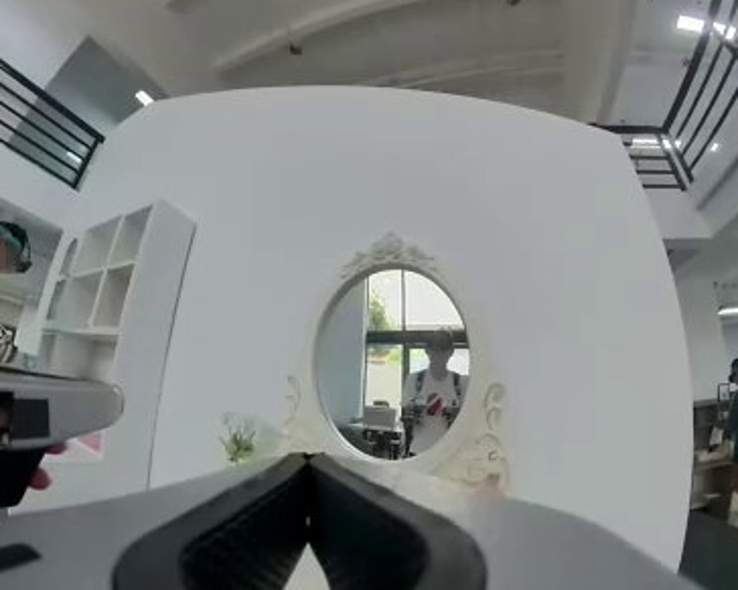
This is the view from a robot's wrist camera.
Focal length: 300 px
1. Estimate the camera's range to the surface at (400, 374).
Around 885 mm.
2. Estimate the camera's range to the surface at (177, 86).
Around 3829 mm.
3. Estimate the camera's range to the surface at (82, 475).
Around 659 mm.
4. Estimate the camera's range to the surface at (388, 363).
Around 905 mm.
5. Estimate the camera's range to the surface at (211, 363).
Around 1018 mm.
6. Estimate the camera's range to the surface at (205, 351).
Around 1045 mm.
7. depth from camera for the surface at (457, 201)
Around 1000 mm.
